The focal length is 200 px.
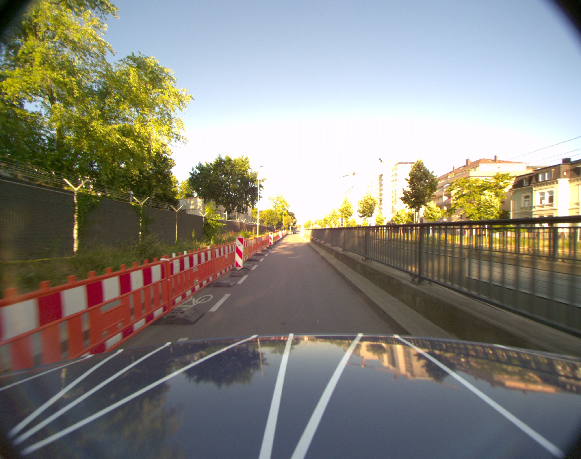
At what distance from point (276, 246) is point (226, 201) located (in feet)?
86.1

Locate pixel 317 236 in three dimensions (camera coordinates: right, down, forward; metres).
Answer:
(2.21, 0.43, 17.72)

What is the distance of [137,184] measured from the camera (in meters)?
39.4

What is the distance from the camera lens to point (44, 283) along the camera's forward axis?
4284 millimetres

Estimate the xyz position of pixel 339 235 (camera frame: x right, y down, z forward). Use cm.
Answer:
(215, 17, 912)

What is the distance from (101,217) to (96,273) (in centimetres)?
223

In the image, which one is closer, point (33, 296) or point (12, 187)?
point (33, 296)

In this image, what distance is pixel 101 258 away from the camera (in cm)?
606

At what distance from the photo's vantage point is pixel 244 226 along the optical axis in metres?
26.9

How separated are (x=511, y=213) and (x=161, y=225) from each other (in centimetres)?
5737

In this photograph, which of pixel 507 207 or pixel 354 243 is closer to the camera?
pixel 354 243

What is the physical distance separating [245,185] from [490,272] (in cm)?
3733

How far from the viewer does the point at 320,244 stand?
45.6 ft

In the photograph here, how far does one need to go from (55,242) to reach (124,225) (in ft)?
7.39

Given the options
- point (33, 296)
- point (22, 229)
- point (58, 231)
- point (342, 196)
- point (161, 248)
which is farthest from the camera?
point (342, 196)

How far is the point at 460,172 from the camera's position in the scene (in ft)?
178

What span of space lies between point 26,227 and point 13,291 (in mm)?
1799

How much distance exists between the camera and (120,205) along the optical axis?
24.3 feet

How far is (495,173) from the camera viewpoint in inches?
1839

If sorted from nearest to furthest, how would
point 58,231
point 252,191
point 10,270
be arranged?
point 10,270 < point 58,231 < point 252,191

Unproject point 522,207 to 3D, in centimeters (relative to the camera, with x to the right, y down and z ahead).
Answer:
(4281, -444, 3789)

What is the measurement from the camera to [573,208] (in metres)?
30.9

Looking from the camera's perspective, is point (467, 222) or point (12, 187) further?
point (467, 222)
